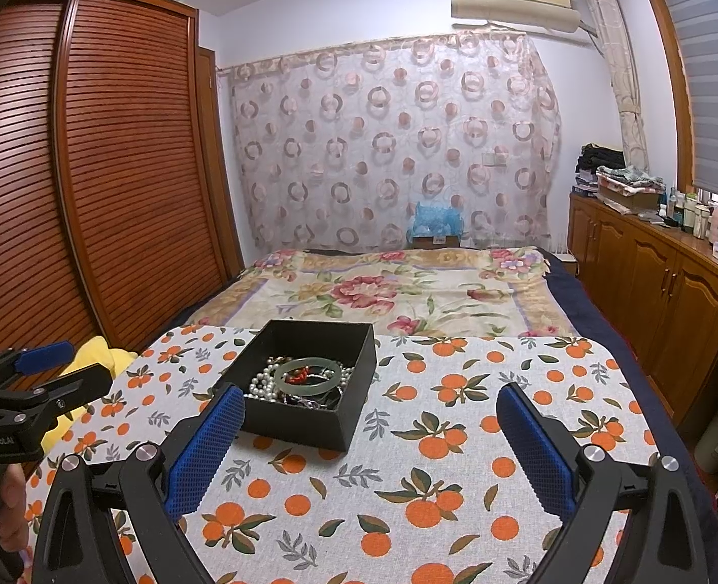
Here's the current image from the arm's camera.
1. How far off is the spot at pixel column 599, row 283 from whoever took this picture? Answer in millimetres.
Its depth is about 1446 mm.
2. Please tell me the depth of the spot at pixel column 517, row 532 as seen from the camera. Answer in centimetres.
15.2 cm, roughly.
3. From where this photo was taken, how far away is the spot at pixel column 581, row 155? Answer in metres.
Roughly 1.576 m.
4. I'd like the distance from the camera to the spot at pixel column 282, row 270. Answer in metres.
1.414 m, roughly.
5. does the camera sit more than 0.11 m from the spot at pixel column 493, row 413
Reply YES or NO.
YES
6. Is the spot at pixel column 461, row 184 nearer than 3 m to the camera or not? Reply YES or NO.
YES
